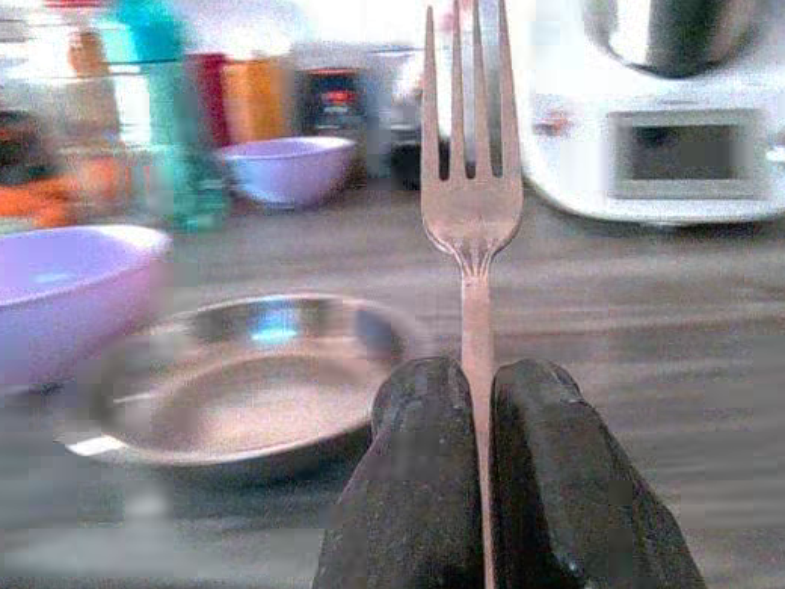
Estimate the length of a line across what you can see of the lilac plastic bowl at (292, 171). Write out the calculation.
Real span ≈ 12.1 cm
Endpoints: (232, 175), (347, 169)
Span in the image = √((347 − 232)² + (175 − 169)²) = 115 px
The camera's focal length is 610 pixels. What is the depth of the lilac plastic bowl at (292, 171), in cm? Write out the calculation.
Depth = focal length × real span ÷ span in the image = 610 × 12.1 ÷ 115 = 64.2 cm
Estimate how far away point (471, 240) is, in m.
0.123
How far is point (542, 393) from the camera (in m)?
0.080
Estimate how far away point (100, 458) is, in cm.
26.5
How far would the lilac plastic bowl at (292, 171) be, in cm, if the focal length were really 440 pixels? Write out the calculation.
Depth = focal length × real span ÷ span in the image = 440 × 12.1 ÷ 115 = 46.3 cm
